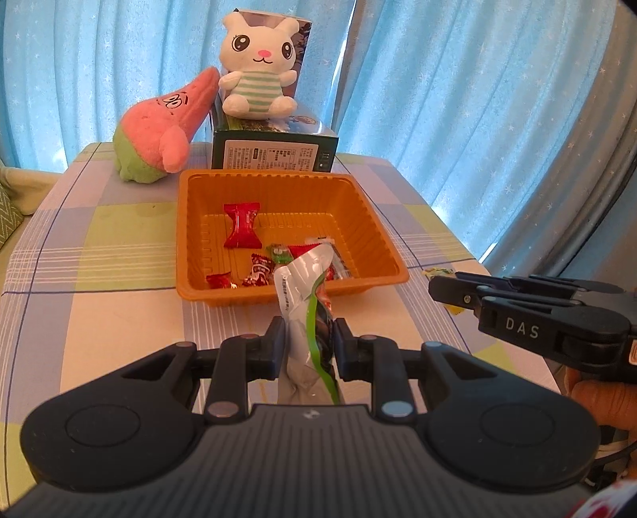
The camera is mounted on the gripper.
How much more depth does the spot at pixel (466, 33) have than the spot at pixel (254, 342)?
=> 46.1 centimeters
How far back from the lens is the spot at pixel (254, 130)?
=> 41.3 centimeters
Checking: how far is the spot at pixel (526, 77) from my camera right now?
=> 61.9 centimeters
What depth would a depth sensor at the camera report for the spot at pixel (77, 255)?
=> 31.6 centimeters
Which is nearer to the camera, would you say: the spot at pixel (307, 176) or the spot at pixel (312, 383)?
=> The spot at pixel (312, 383)
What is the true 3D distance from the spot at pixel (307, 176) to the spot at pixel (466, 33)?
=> 65.2 centimeters
